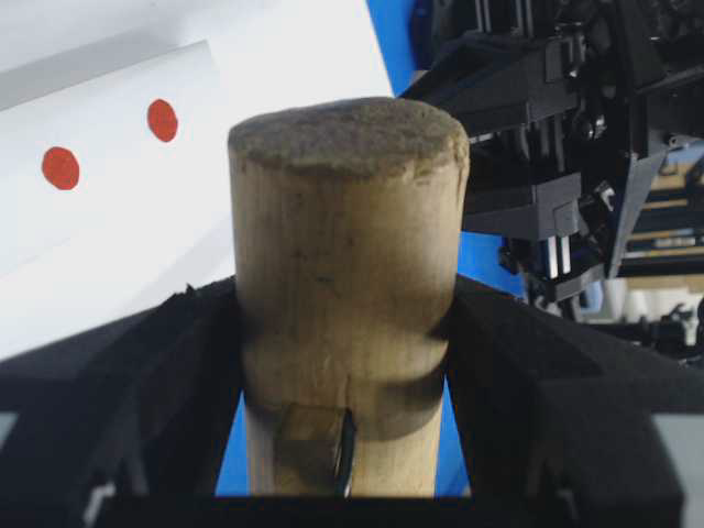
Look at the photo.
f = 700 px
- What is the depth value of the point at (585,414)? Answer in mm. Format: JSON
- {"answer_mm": 88}
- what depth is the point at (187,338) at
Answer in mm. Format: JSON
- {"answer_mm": 112}
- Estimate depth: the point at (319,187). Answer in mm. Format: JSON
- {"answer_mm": 98}
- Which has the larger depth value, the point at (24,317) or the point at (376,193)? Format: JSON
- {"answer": "point at (24,317)"}
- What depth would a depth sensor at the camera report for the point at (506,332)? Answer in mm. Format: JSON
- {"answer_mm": 114}
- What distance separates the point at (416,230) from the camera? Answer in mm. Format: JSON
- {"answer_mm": 104}
